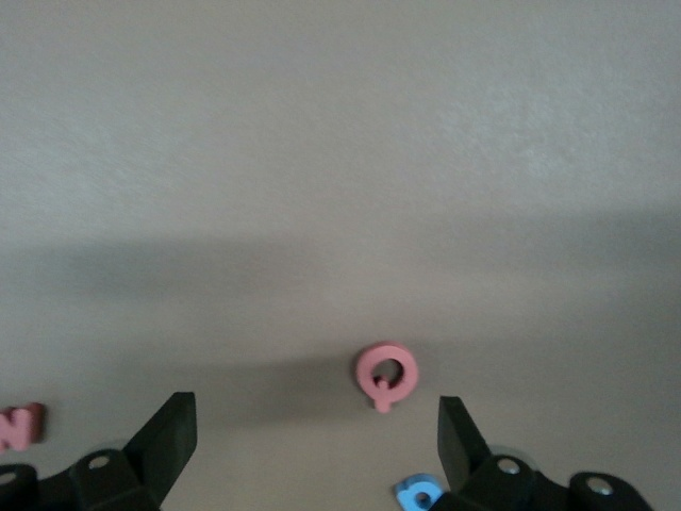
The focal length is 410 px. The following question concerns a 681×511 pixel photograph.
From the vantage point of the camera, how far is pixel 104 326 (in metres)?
0.23

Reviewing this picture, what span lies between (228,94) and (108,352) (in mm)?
156

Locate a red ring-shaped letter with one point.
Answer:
(385,373)

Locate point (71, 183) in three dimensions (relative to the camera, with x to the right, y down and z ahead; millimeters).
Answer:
(-143, -40, 215)

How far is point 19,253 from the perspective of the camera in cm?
22.0

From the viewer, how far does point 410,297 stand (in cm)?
22.4

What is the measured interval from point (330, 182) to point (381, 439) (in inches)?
5.80

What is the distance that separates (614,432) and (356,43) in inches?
10.13

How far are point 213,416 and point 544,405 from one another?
188 mm

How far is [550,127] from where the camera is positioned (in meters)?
0.21

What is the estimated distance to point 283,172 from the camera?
214 mm

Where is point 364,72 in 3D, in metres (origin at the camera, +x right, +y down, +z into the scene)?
(0.010, -0.094, 0.206)

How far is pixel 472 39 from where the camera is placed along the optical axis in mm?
204

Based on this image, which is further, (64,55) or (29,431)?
(29,431)

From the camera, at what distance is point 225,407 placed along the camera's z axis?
0.23 metres

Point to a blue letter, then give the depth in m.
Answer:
(417, 493), 0.233 m

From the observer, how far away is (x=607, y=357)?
0.23 m

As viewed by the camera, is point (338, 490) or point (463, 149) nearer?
point (463, 149)
